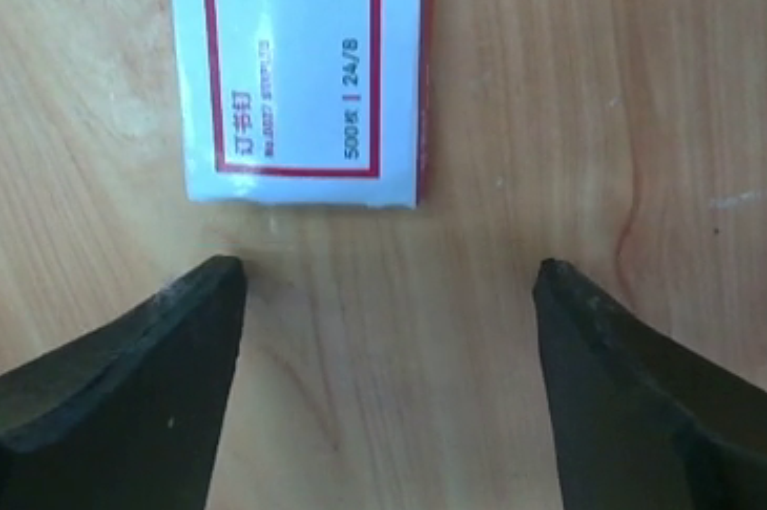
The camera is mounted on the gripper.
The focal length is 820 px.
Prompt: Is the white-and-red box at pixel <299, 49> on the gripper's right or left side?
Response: left

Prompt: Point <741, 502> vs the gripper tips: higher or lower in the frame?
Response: lower

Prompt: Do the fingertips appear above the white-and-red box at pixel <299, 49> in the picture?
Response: no

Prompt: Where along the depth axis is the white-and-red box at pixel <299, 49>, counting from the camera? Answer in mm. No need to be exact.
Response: 124 mm

